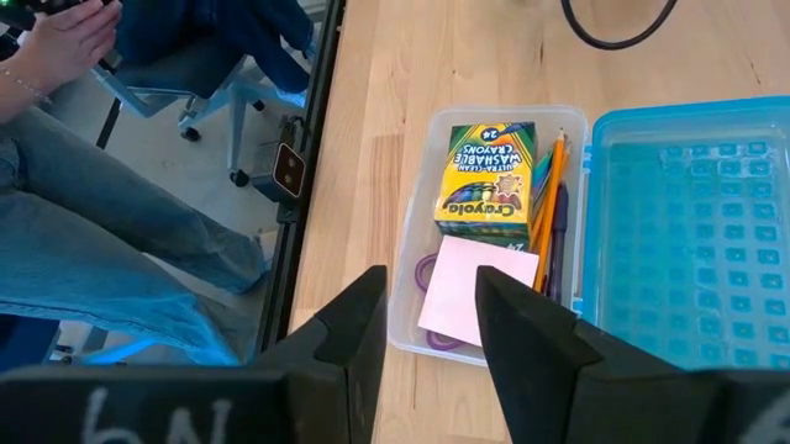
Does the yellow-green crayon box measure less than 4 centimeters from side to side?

no

